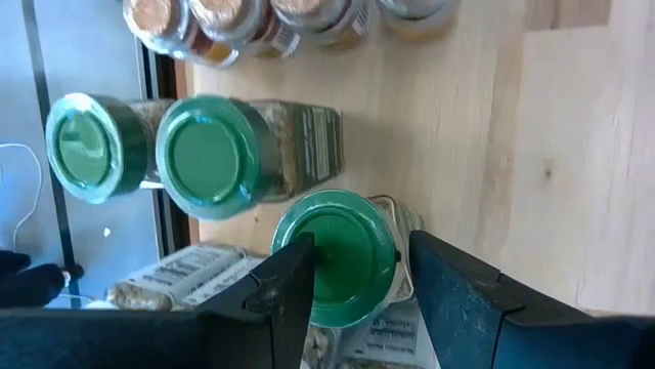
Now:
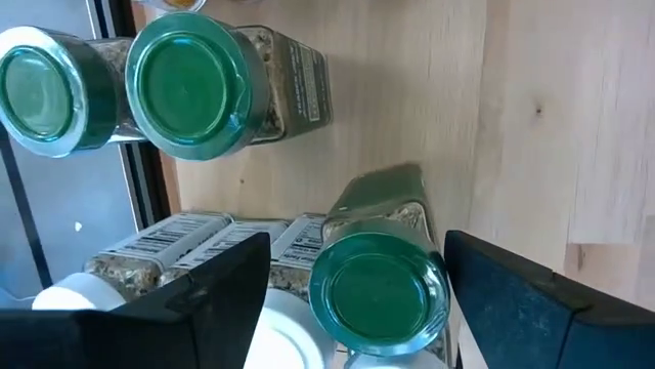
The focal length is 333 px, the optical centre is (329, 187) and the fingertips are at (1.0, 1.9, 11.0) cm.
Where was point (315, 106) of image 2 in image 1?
[325, 162]
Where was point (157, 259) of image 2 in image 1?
[169, 292]
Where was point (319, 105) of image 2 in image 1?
[330, 159]
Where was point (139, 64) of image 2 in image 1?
[168, 133]
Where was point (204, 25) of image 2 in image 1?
[223, 107]
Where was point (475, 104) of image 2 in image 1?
[481, 166]
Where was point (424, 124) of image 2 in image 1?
[431, 180]
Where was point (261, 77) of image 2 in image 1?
[271, 148]
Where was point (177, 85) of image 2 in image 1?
[198, 155]
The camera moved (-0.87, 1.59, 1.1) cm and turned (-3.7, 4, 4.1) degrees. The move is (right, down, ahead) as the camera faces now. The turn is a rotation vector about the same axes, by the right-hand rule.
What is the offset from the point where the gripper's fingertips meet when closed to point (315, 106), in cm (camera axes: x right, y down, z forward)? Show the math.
In image 1: (325, 162)
Lens distortion: small
Without the rotation = (325, 162) rotated by (3.7, -4, -4.1) degrees = (299, 141)
Parallax in y = 141 - 106 = 35 px
Pixels from centre = 141 - 187 = -46 px
Depth = (focal length × move down - pixels from centre × move ahead) / parallax = (333 × 1.59 - (-46) × 1.1) / 35 = (529.47 - (-50.6)) / 35 = 580.07 / 35 = 16.6 cm
Right of the camera = (x - centre x) × depth / focal length = (315 - 329) × 16.6 / 333 = -0.7 cm
Down from the camera = (y - centre y) × depth / focal length = (106 - 187) × 16.6 / 333 = -4.0 cm
From the fingertips = (right, down, depth) - fingertips = (-0.7, -4.0, 16.6) - (1.0, 1.9, 11.0) = (-1.7, -5.9, 5.6) cm
Between the fingers? no
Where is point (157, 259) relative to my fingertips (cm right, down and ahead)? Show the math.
In image 1: (169, 292)
Lens distortion: small
Without the rotation = (169, 292) rotated by (3.7, -4, -4.1) degrees = (150, 284)
Parallax in y = 284 - 259 = 25 px
Pixels from centre = 284 - 187 = 97 px
Depth = (focal length × move down - pixels from centre × move ahead) / parallax = (333 × 1.59 - 97 × 1.1) / 25 = (529.47 - 106.7) / 25 = 422.77 / 25 = 16.9 cm
Right of the camera ≈ -8.9 cm
Down from the camera ≈ 3.7 cm
From the fingertips = (right, down, depth) - fingertips = (-8.9, 3.7, 16.9) - (1.0, 1.9, 11.0) = (-9.9, 1.8, 5.9) cm
Between the fingers? no
